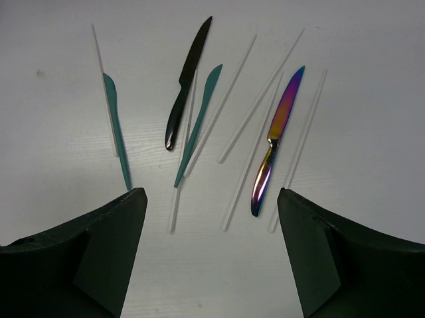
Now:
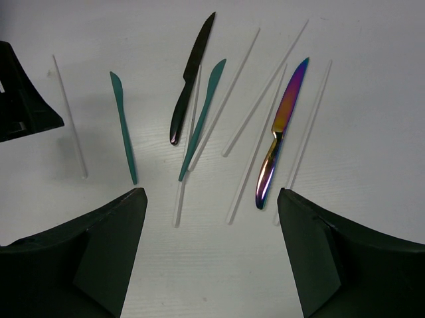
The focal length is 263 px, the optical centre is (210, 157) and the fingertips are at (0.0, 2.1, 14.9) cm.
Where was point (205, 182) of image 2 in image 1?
[201, 189]
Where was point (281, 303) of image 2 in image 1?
[276, 309]
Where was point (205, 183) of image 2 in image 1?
[201, 190]
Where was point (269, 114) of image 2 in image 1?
[265, 122]
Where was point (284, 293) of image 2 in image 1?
[279, 299]
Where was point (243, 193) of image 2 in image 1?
[238, 200]
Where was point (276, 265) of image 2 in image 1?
[271, 272]
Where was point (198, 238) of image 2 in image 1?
[193, 245]
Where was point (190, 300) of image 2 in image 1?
[185, 307]
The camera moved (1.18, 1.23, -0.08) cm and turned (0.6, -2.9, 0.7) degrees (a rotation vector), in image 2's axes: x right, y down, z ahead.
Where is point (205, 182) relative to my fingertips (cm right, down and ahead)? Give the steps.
In image 1: (201, 189)
Lens distortion: small, but there's too little parallax to triangulate reliably
Estimated depth ≈ 34.3 cm
Right of the camera = (x − centre x) × depth ÷ focal length = (205 − 210) × 34.3 ÷ 263 = -0.7 cm
Down from the camera = (y − centre y) × depth ÷ focal length = (182 − 157) × 34.3 ÷ 263 = 3.3 cm
From the fingertips = (right, down, depth) − fingertips = (-0.7, 3.3, 34.3) − (0.0, 2.1, 14.9) = (-0.7, 1.2, 19.4) cm
Would closing now pinch that exact spot? no
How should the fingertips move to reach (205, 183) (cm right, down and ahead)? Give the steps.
In image 1: (201, 190)
Lens distortion: small, but there's too little parallax to triangulate reliably
Estimated depth ≈ 34.2 cm
Right of the camera = (x − centre x) × depth ÷ focal length = (205 − 210) × 34.2 ÷ 263 = -0.7 cm
Down from the camera = (y − centre y) × depth ÷ focal length = (183 − 157) × 34.2 ÷ 263 = 3.4 cm
From the fingertips = (right, down, depth) − fingertips = (-0.7, 3.4, 34.2) − (0.0, 2.1, 14.9) = (-0.7, 1.3, 19.3) cm
Would closing now pinch that exact spot? no
